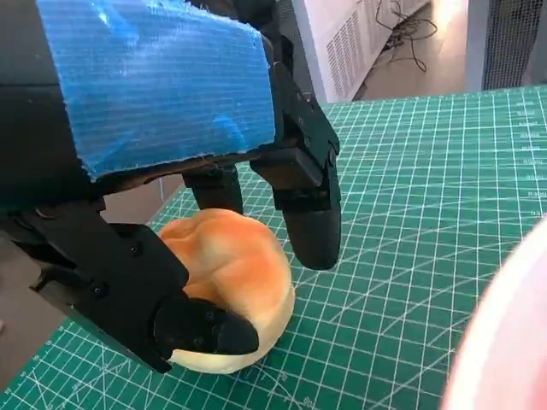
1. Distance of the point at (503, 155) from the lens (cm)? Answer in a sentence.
In camera coordinates, the point at (503, 155) has a depth of 21.4cm.
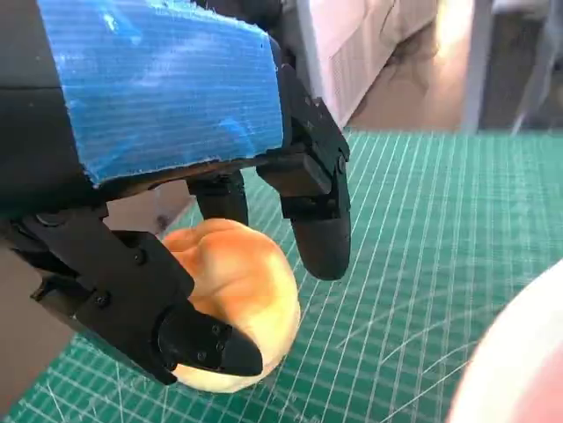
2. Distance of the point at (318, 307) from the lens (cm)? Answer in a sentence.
In camera coordinates, the point at (318, 307) has a depth of 20.7cm.
